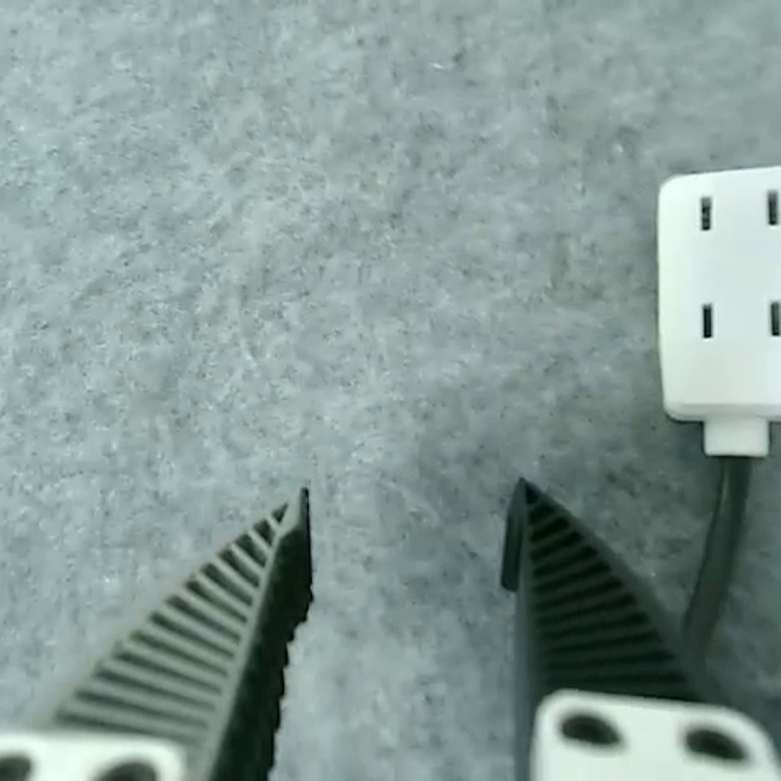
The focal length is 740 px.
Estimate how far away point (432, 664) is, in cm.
15.7
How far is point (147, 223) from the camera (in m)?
0.215
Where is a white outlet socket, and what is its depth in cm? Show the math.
Pixel: (739, 293)
Endpoints: (740, 170), (745, 454)
Size in pixels = sqrt((745 - 740)^2 + (454 - 170)^2) = 284 px
Actual size ≈ 5.6 cm
Distance = focal length * actual size / size in pixels = 740 * 5.6 / 284 = 14.6 cm
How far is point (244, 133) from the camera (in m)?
0.217
